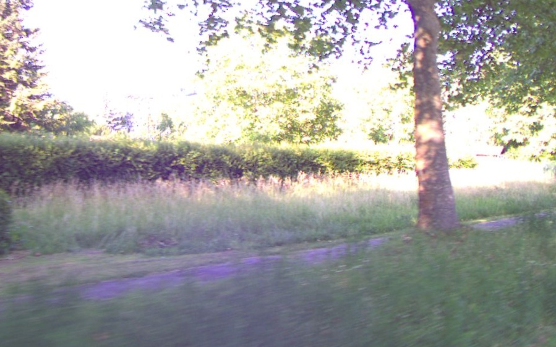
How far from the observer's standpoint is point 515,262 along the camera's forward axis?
8056 millimetres

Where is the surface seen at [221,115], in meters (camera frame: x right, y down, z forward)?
(-3.37, -3.35, 36.65)

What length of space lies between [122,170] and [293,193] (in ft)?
21.6

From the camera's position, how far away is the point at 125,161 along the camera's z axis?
2323cm

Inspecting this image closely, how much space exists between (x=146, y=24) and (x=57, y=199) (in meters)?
5.31

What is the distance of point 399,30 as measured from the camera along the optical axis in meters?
15.5

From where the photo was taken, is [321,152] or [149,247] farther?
[321,152]

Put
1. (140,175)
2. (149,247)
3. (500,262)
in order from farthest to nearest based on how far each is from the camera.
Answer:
(140,175) > (149,247) > (500,262)

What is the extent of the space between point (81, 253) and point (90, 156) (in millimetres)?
8299

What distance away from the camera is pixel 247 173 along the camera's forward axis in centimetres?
2825

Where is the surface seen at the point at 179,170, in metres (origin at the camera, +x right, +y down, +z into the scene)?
(-4.11, -0.13, 25.40)

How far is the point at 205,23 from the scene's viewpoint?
15.7 m

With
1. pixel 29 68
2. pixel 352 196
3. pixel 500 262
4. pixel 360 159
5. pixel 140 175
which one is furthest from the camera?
pixel 29 68

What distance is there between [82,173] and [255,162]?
30.1ft

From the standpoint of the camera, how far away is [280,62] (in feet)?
111

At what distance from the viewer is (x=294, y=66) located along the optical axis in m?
35.0

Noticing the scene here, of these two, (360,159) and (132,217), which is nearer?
(132,217)

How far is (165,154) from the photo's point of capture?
24.6 metres

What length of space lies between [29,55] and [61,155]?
19.7m

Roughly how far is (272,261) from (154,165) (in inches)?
442

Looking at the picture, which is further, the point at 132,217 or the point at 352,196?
the point at 352,196

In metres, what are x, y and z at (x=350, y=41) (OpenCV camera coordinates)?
(2.03, -3.69, 18.31)

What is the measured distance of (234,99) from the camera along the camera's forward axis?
34808 millimetres
